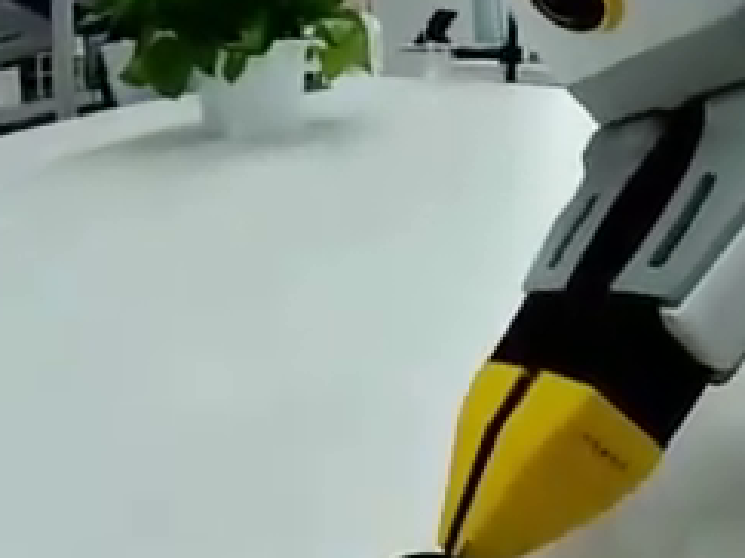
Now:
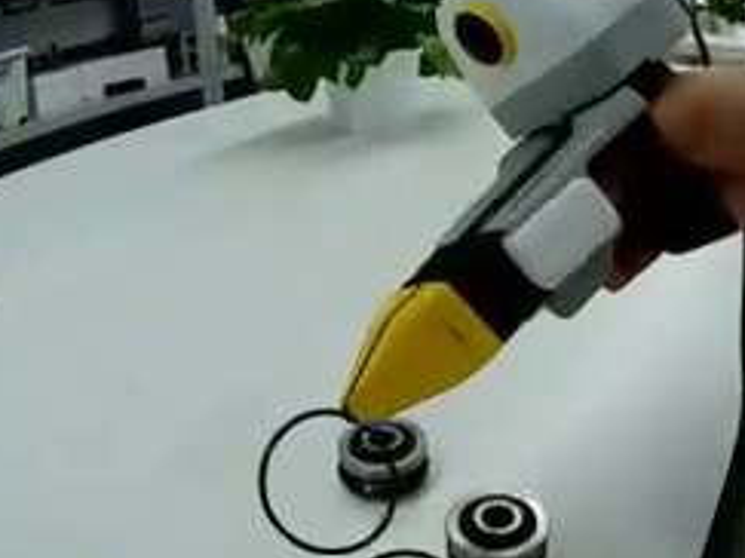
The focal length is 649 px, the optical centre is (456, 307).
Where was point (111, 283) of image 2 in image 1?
out of view
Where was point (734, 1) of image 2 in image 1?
hidden
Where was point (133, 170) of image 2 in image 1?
out of view
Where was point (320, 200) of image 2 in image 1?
[199, 203]
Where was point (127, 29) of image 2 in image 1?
out of view
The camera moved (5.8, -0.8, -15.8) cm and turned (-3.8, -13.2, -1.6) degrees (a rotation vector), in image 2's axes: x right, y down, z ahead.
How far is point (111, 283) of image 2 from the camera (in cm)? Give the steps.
In image 1: out of view, so can't triangulate
Estimated depth ≈ 50.7 cm
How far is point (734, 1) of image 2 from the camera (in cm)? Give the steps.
In image 1: hidden, so can't triangulate
Estimated depth ≈ 379.1 cm
